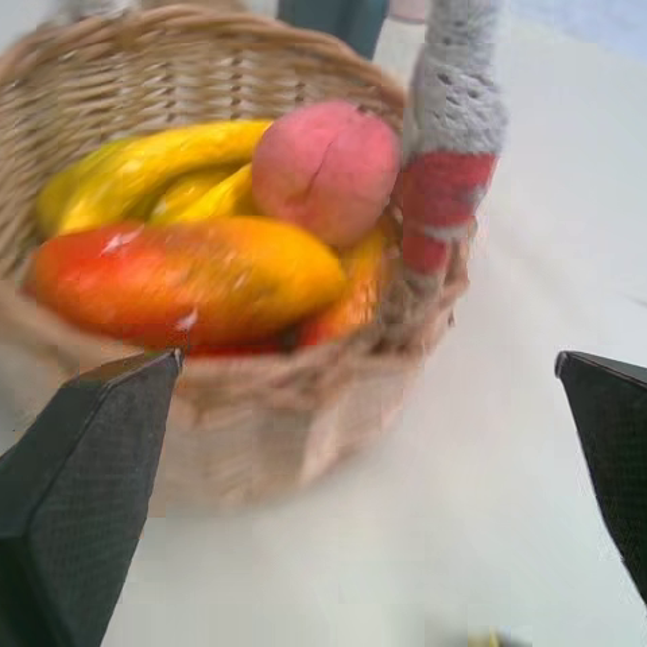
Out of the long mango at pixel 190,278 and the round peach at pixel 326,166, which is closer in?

the long mango

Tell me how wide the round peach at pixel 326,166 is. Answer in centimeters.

approximately 5.9 centimeters

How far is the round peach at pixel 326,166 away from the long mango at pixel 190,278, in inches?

approximately 3.0 inches

